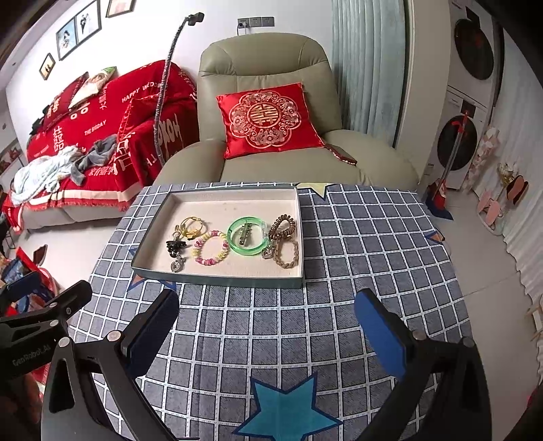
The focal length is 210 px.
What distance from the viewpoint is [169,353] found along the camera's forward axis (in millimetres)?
240

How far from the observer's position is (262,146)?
788 mm

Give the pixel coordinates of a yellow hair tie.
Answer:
(192, 227)

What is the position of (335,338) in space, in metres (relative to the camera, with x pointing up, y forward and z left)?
(-0.146, 0.249, -0.095)

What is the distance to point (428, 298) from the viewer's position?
26.3cm

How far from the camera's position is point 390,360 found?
6.4 centimetres

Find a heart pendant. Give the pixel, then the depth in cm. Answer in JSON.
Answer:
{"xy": [176, 266], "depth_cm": 33.6}

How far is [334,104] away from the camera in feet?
3.054

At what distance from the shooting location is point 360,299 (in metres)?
0.100

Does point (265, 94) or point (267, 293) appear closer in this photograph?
point (267, 293)

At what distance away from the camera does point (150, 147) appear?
30.40 inches

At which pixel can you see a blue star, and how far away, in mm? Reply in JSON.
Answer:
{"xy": [288, 407], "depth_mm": 190}

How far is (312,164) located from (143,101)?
0.919 m

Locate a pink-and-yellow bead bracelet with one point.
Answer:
(210, 251)

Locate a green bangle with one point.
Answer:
[247, 236]

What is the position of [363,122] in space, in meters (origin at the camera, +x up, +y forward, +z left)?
(0.580, 0.914, -0.517)

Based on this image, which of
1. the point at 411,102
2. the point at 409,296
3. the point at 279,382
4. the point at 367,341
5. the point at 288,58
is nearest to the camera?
the point at 279,382

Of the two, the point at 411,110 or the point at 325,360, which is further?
the point at 411,110

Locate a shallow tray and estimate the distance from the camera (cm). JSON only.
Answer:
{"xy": [217, 282], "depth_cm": 30.2}

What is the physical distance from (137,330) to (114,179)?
3.652ft

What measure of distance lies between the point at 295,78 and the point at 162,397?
126.0cm

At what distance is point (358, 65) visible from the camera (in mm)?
753

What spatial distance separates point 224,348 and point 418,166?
48.95 inches
